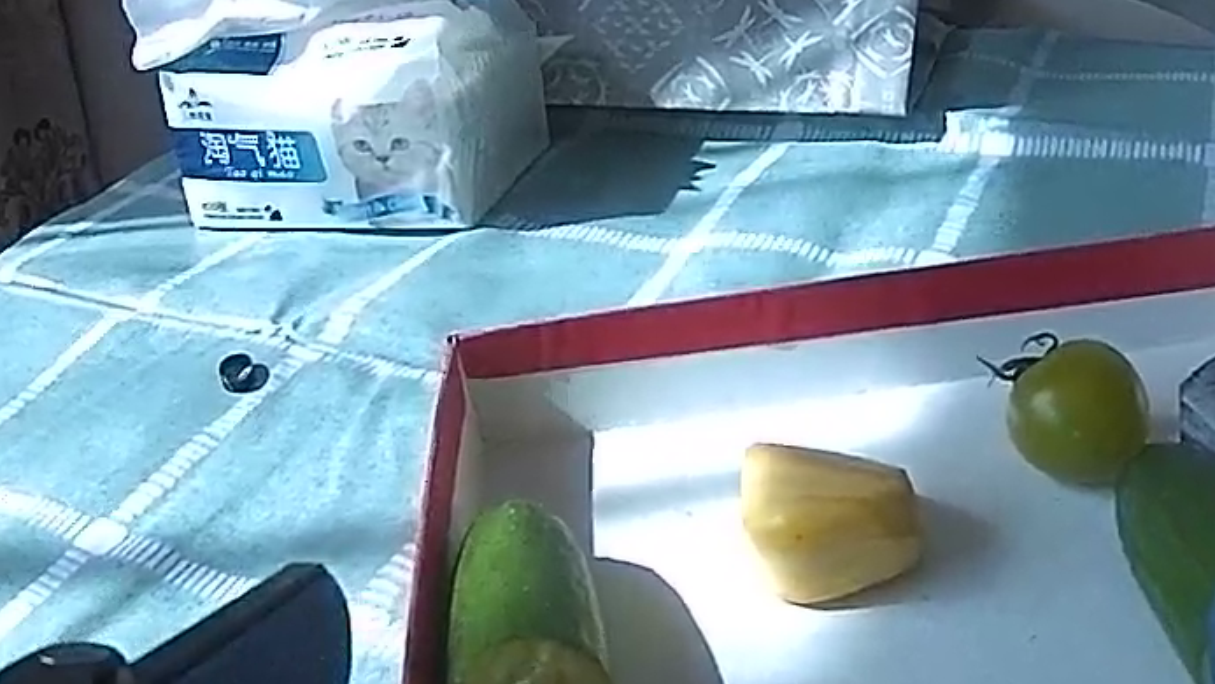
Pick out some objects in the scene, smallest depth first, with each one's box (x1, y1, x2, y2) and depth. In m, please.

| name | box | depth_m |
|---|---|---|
| yellow corn piece | [740, 444, 922, 605] | 0.274 |
| green tomato | [1001, 338, 1150, 488] | 0.306 |

